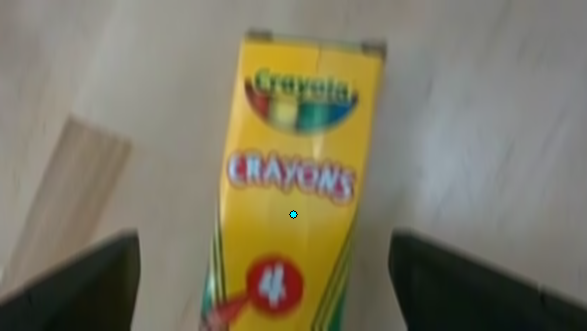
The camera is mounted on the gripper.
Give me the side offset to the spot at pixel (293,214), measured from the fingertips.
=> right 0.6 centimeters
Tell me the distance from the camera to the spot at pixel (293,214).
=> 11.3 centimeters
